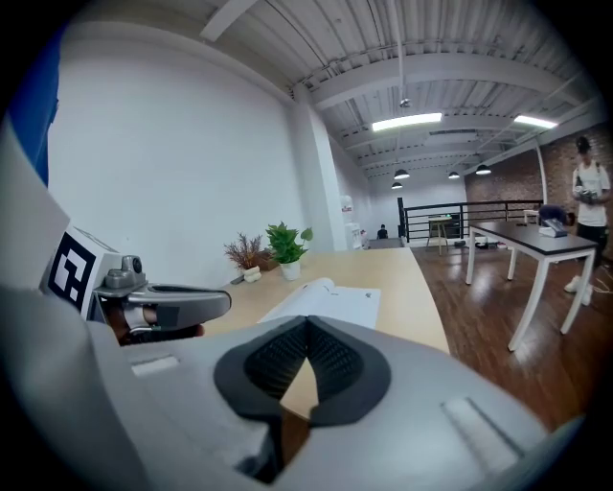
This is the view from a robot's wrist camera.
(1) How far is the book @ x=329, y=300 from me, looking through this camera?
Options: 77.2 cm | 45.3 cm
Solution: 45.3 cm
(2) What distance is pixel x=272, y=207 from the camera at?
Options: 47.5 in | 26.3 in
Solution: 47.5 in
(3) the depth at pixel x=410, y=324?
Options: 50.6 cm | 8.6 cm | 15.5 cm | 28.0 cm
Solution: 28.0 cm
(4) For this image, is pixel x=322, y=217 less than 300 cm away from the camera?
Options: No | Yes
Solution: Yes
